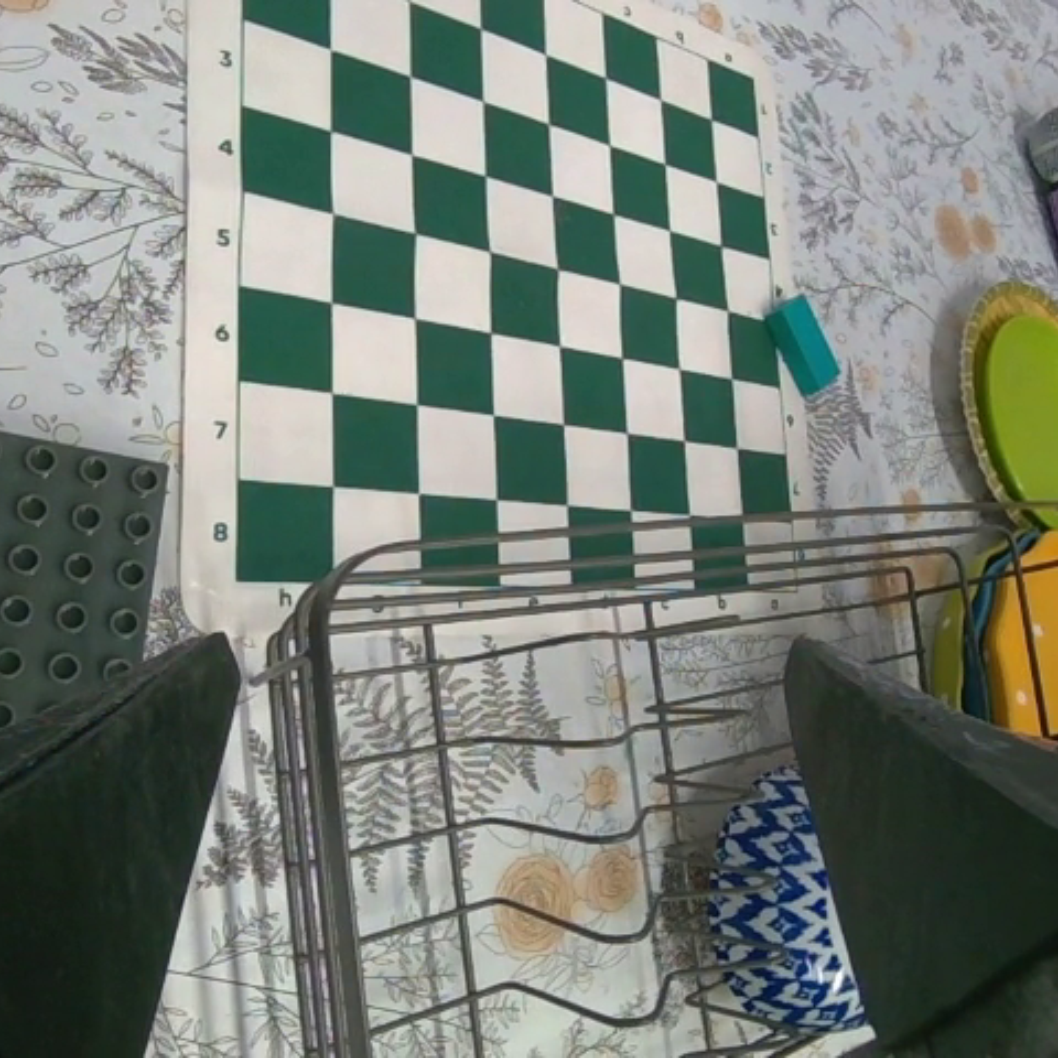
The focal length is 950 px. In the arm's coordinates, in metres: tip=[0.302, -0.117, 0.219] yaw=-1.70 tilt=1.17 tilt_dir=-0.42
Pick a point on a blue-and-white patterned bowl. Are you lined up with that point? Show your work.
Blue-and-white patterned bowl: at (801, 990)
Going straight down, the gripper lands at: (169, 701)
Gap right in the image ≈ 0.239 m
Gap up in the image ≈ -0.112 m
Image right, in the arm's axes = (cos(yaw), sin(yaw)) = (cos(-1.70), sin(-1.70)) = (-0.129, -0.992)
Image up, in the arm's axes = (-sin(yaw), cos(yaw)) = (0.992, -0.129)
Move = gap right × image right + gap up × image up = 0.239 × (-0.129, -0.992) + (-0.112) × (0.992, -0.129) = (-0.142, -0.223) m
New position = tip + move = (0.302, -0.117) + (-0.142, -0.223) = (0.160, -0.340) m
Length of the move = √((-0.142)² + (-0.223)²) = 0.264 m
Lined up (within 0.02 m)? 0.264 ≥ 0.02, so no
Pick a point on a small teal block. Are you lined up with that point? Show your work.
Small teal block: at (794, 325)
Going straight down, the gripper lands at: (169, 701)
Gap right in the image ≈ 0.306 m
Gap up in the image ≈ 0.205 m
Image right, in the arm's axes = (cos(yaw), sin(yaw)) = (cos(-1.70), sin(-1.70)) = (-0.129, -0.992)
Image up, in the arm's axes = (-sin(yaw), cos(yaw)) = (0.992, -0.129)
Move = gap right × image right + gap up × image up = 0.306 × (-0.129, -0.992) + 0.205 × (0.992, -0.129) = (0.164, -0.330) m
New position = tip + move = (0.302, -0.117) + (0.164, -0.330) = (0.466, -0.447) m
Length of the move = √(0.164² + (-0.330)²) = 0.369 m
Lined up (within 0.02 m)? 0.369 ≥ 0.02, so no
